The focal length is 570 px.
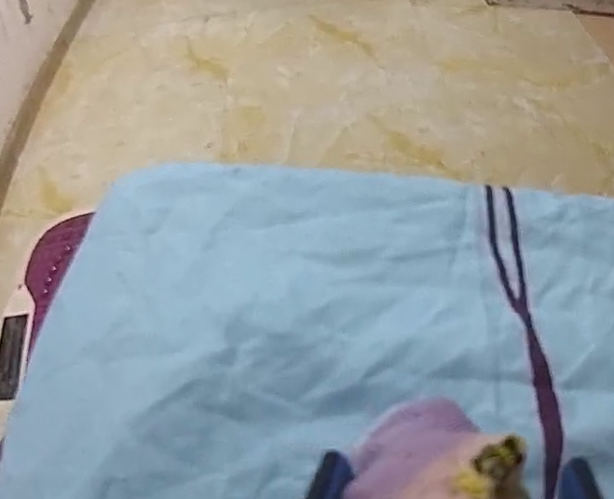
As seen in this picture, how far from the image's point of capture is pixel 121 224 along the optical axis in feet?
0.612

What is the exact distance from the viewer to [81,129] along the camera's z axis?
149.1 centimetres

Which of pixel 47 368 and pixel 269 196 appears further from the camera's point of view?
pixel 269 196

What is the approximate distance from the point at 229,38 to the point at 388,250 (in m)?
1.708

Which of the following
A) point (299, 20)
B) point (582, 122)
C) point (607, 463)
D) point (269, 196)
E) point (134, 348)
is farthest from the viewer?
point (299, 20)

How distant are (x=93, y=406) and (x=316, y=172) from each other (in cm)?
10.4

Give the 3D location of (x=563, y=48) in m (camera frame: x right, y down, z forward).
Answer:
(0.778, -0.677, 1.644)

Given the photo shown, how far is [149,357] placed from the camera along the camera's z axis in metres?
0.150

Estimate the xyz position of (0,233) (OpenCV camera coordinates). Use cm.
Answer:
(-76.0, -6.7, 126.8)

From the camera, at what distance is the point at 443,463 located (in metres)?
0.091

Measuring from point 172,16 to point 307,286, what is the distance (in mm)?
1955

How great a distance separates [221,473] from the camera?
129mm

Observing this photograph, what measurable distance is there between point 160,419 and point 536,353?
0.102 m

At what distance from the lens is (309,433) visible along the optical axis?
0.135 m

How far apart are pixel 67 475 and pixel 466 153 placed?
4.259ft

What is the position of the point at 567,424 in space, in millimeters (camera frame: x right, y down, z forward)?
(66, 44, 131)

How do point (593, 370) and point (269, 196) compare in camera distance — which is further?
point (269, 196)

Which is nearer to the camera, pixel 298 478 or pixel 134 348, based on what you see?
pixel 298 478

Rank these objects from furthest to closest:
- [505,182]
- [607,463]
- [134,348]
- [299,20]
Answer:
[299,20]
[505,182]
[134,348]
[607,463]

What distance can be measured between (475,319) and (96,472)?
0.360ft

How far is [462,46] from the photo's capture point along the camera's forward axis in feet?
5.371

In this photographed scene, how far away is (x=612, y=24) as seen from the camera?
1.778 metres

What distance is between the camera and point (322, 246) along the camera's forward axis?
6.80 inches
